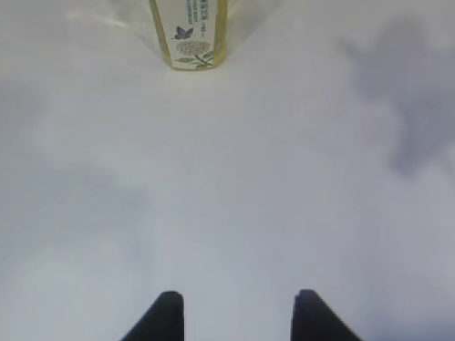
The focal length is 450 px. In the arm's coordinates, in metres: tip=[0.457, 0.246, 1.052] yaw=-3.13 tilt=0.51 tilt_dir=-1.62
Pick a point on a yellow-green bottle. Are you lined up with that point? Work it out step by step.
Yellow-green bottle: pixel (191, 26)
Going straight down, the gripper lands at: (221, 285)
Gap right in the picture ≈ -0.028 m
Gap up in the picture ≈ 0.200 m
Picture right, in the arm's axes = (cos(yaw), sin(yaw)) = (cos(-3.13), sin(-3.13)) = (-1.000, -0.012)
Picture up, in the arm's axes = (-sin(yaw), cos(yaw)) = (0.012, -1.000)
Move = gap right × picture right + gap up × picture up = -0.028 × (-1.000, -0.012) + 0.200 × (0.012, -1.000) = (0.030, -0.200) m
Goal = tip + move = (0.457, 0.246) + (0.030, -0.200) = (0.487, 0.046) m
Length of the move = √(0.030² + (-0.200)²) = 0.202 m
Lined up (within 0.02 m)? 0.202 ≥ 0.02, so no
